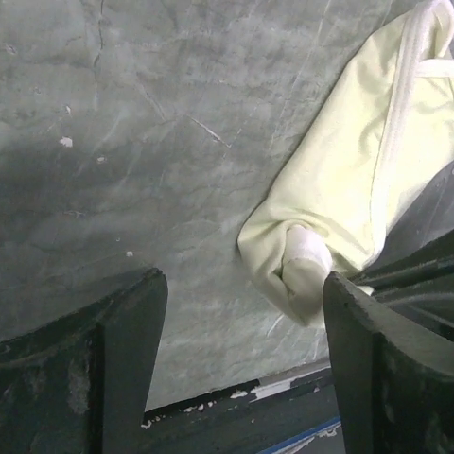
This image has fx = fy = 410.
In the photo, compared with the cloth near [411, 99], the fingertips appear lower.
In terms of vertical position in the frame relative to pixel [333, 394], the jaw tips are further up.
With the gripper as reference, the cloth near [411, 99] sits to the right.
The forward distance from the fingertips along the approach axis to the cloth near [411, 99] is 7.9 cm.
